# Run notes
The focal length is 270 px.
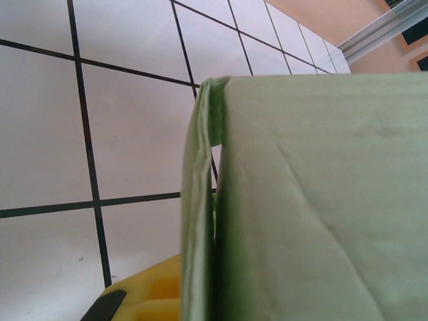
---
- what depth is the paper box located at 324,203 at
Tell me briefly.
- It's 2.9 inches away.
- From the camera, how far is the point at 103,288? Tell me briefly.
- About 5.7 inches.
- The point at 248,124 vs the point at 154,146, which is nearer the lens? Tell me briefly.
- The point at 248,124, it seems.
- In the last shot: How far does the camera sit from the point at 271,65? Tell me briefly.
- I'd say 14.5 inches.
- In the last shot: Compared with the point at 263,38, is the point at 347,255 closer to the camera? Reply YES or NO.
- YES
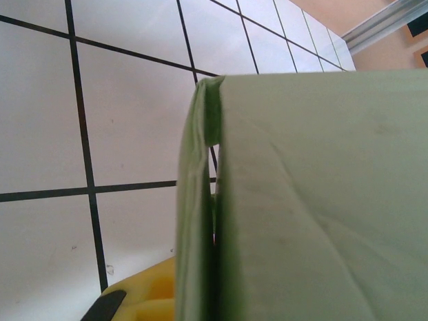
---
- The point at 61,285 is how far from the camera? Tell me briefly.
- The depth is 5.0 inches.
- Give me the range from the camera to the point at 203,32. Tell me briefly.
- Roughly 10.6 inches from the viewpoint.
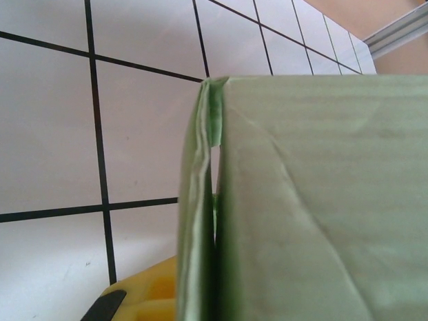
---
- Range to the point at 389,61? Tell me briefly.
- I'd estimate 24.9 inches.
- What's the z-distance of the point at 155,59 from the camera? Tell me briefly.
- 8.3 inches or so.
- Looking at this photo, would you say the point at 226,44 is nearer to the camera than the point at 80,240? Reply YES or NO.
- NO
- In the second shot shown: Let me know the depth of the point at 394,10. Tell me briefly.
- 23.2 inches from the camera.
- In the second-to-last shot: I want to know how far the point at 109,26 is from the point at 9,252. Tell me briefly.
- 6.2 inches
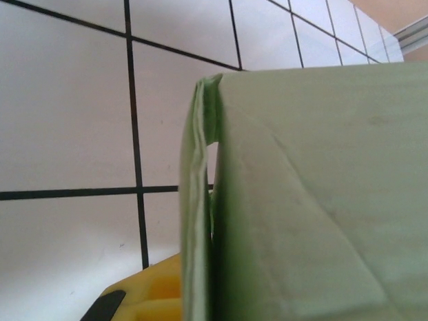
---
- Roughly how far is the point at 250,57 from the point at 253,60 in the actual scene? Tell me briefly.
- I get 0.2 inches.
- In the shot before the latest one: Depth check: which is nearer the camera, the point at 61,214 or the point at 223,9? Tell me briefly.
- Going with the point at 61,214.
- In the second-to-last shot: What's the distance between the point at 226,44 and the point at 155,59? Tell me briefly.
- ~3.7 inches
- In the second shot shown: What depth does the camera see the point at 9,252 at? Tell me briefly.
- Close to 4.7 inches.
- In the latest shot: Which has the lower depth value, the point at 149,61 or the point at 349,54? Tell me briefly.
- That would be the point at 149,61.
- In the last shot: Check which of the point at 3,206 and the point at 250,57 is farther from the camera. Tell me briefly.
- I think the point at 250,57.
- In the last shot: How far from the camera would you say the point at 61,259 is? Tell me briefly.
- I'd estimate 4.9 inches.
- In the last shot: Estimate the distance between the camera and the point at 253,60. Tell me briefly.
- The depth is 9.9 inches.
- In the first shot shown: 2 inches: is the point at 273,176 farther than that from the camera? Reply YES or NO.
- YES
